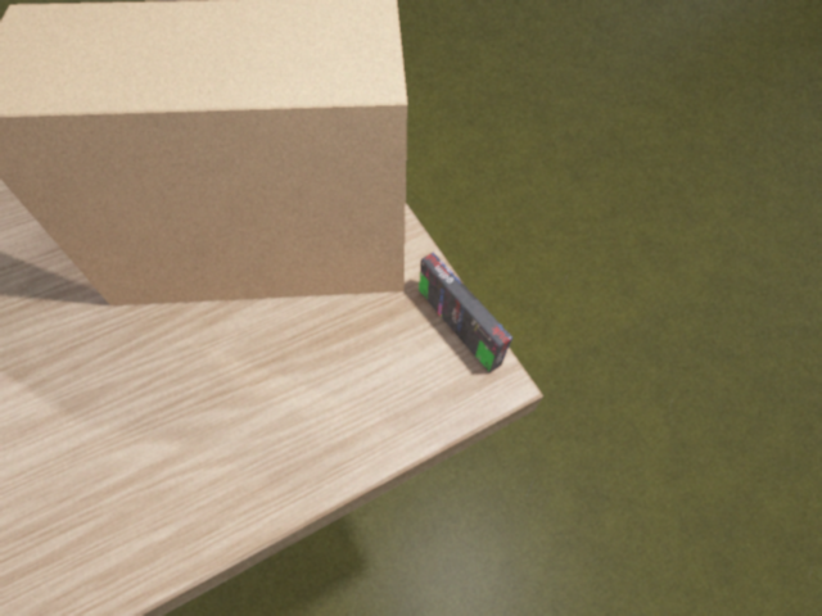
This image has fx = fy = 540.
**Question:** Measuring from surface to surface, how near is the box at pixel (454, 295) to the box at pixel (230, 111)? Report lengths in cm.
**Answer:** 1

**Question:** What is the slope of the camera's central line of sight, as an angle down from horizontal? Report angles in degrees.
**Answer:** 59

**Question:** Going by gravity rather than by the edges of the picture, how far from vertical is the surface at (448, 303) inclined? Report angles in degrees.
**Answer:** 0

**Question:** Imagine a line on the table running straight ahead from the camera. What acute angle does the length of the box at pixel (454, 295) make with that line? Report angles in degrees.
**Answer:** 38

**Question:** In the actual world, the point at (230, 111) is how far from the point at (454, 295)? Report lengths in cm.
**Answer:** 17

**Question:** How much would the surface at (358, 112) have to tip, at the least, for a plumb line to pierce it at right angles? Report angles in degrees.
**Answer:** 89

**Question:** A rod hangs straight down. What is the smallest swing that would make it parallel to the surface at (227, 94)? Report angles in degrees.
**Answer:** 90

